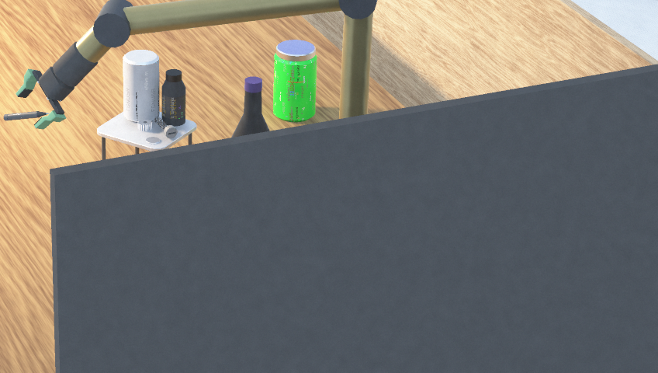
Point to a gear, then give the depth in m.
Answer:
(145,125), 3.960 m

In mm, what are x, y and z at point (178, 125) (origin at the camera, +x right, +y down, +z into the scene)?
(-277, -112, 3988)

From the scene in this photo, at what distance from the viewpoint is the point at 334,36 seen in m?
5.160

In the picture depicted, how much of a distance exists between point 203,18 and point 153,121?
2.292 ft

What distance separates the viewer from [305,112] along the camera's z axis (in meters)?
4.243

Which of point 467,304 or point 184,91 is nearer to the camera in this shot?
point 467,304

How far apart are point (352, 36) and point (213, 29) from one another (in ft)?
4.497

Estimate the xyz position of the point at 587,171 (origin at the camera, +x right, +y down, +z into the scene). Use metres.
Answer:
(0.391, -0.023, 3.276)

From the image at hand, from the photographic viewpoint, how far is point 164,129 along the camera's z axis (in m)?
3.948

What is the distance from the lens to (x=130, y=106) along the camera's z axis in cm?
398.0

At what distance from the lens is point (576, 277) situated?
11.022 ft

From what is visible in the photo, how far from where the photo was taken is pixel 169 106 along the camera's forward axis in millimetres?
3968

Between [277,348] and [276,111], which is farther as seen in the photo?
[276,111]

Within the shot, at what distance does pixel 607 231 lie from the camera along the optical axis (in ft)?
10.980

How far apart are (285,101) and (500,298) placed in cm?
103.9

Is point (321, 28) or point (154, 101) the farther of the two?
point (321, 28)

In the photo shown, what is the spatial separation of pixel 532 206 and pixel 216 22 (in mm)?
561

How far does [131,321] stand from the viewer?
9.949ft

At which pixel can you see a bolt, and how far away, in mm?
(167, 128), 3930 mm
